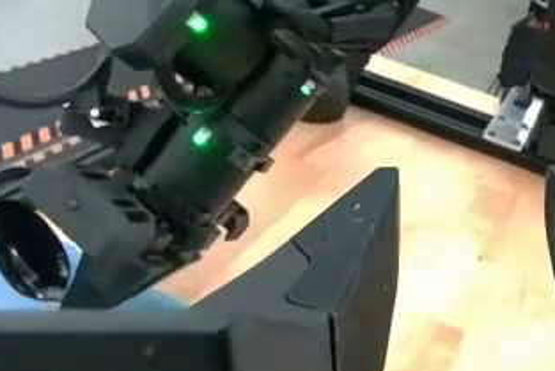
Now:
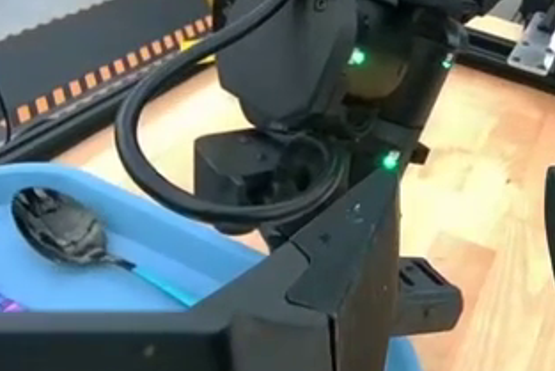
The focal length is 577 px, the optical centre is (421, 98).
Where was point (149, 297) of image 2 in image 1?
hidden
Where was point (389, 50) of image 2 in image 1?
moved
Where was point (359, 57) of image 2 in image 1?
moved
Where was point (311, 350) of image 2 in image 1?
on the gripper
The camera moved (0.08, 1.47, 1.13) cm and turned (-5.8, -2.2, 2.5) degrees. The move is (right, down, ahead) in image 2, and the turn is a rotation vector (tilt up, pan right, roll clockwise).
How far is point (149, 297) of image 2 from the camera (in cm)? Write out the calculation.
Same point in image 1: hidden, so can't triangulate
Estimated depth ≈ 36.4 cm
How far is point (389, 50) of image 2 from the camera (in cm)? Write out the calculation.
Same point in image 1: it moved, so can't triangulate
Estimated depth ≈ 25.4 cm
